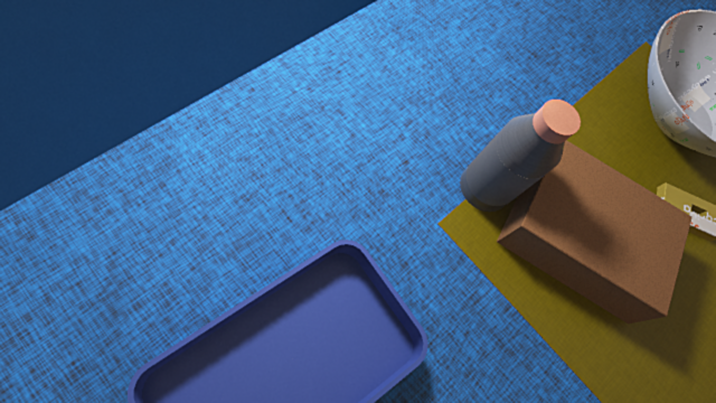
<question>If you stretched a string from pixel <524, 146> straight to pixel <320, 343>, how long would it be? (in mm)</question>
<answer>About 219 millimetres</answer>
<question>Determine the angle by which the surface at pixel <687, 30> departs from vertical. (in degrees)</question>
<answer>About 33 degrees</answer>
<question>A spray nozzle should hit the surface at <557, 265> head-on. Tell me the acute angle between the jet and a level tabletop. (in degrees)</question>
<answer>About 0 degrees</answer>
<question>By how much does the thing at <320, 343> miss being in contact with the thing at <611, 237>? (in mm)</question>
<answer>About 118 millimetres</answer>
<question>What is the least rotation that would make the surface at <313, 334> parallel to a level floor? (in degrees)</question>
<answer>About 0 degrees</answer>
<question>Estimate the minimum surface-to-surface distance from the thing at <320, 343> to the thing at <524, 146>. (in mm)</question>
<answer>About 121 millimetres</answer>
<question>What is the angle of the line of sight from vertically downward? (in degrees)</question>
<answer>About 25 degrees</answer>
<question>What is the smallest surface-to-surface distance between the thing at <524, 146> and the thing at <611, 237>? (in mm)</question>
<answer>About 7 millimetres</answer>
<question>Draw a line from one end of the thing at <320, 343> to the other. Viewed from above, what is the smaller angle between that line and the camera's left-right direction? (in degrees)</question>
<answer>About 36 degrees</answer>
